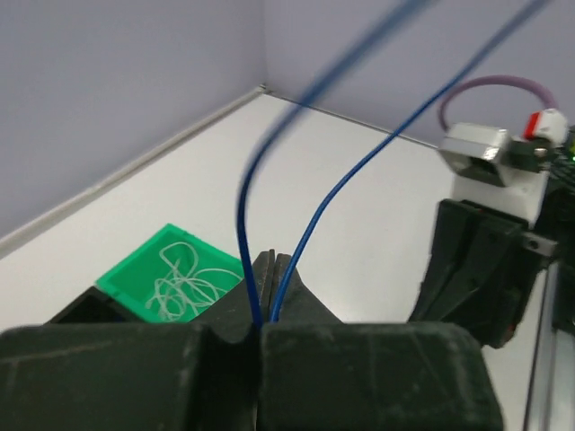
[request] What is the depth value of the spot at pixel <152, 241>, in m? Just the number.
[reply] 0.453
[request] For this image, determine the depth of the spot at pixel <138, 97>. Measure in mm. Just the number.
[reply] 662
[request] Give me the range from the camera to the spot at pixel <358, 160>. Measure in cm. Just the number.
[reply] 72.4
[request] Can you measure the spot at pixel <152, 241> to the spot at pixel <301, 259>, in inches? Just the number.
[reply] 8.4
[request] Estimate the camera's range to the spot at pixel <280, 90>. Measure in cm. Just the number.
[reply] 97.8
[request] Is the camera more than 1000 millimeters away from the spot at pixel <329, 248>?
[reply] no
